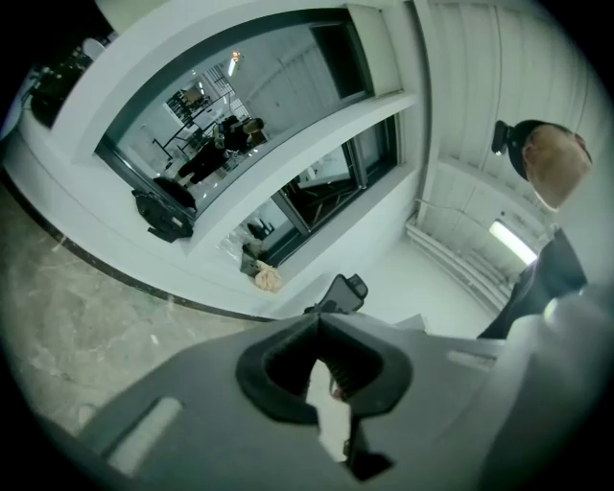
in the picture how much farther away the spot at pixel (308, 267) is than the spot at pixel (268, 183)
(Unit: feet) Answer in a sentence. Answer: My estimate is 2.1 feet.
How far off is the spot at pixel (433, 214) from whoever took this picture (feet)? Tell me briefly. Answer: Depth: 6.1 feet.
Which sits closer to the camera, the spot at pixel (432, 173) or the spot at pixel (202, 219), in this frame? Tell me briefly. Answer: Closer: the spot at pixel (202, 219)
How far away does the spot at pixel (370, 207) sit from the point where this was shot (feet)? Tell me briefly. Answer: Approximately 4.3 feet.
Let me know the depth of the spot at pixel (351, 163). (Unit: feet) Answer in a sentence. Answer: It's roughly 3.9 feet from the lens.
